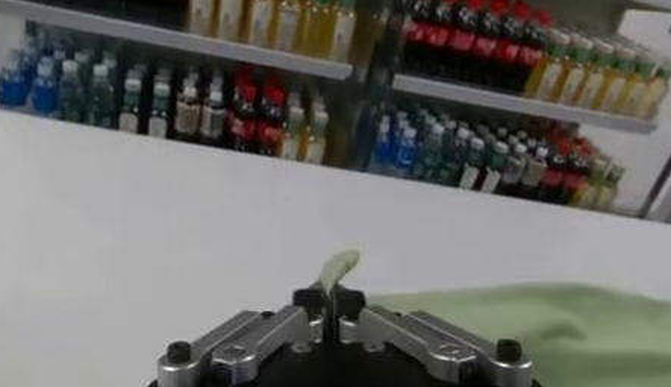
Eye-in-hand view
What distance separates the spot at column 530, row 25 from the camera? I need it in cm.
Approx. 139.6 cm.
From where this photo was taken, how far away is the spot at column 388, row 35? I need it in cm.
Approx. 120.5 cm.
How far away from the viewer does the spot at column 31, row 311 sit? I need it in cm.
Approx. 27.3 cm.
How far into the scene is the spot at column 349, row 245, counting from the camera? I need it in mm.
Approx. 433 mm.
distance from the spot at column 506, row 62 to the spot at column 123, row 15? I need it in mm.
Approx. 1033 mm.
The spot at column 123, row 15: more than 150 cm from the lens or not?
No.
